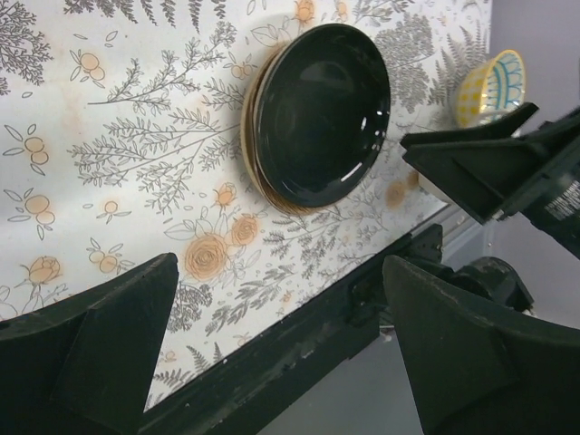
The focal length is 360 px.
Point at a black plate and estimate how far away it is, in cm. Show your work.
Location: (323, 109)
Edges: (317, 206), (328, 24)
Apparent span = √((328 − 317)² + (206 − 24)²) = 182 px
Actual span ≈ 14.5 cm
Depth = focal length × actual span / apparent span = 360 × 14.5 / 182 = 28.7 cm
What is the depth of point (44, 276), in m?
0.232
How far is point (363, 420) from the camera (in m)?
0.545
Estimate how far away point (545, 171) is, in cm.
24.1
